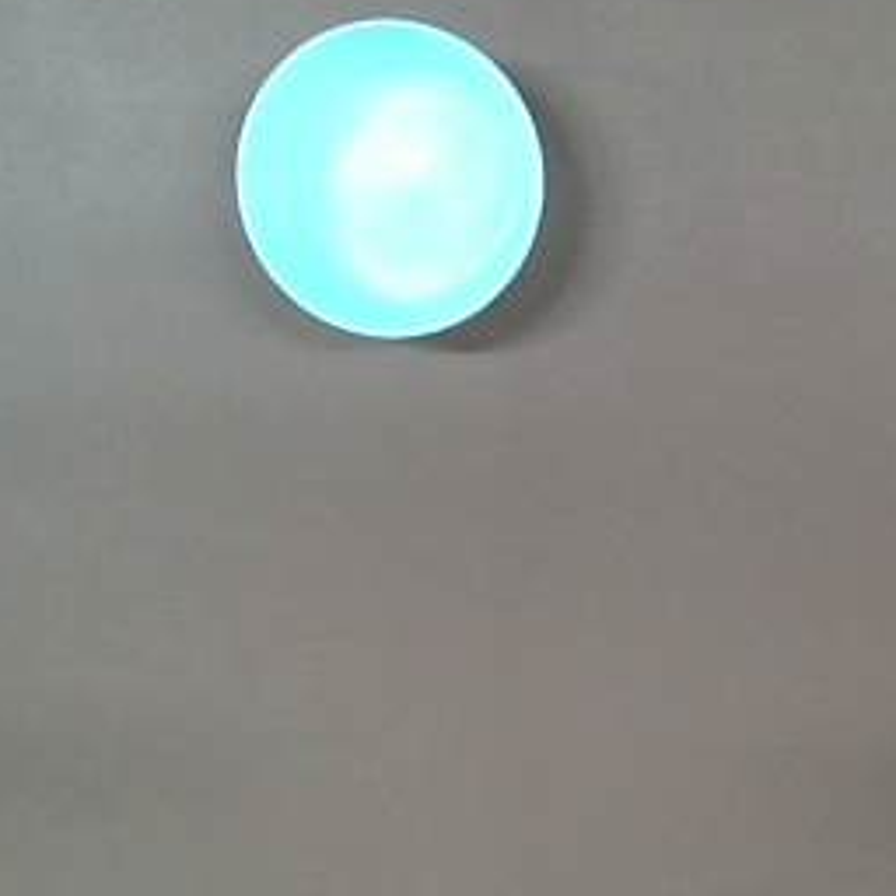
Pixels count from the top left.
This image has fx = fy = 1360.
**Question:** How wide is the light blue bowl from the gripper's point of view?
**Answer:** 119 millimeters

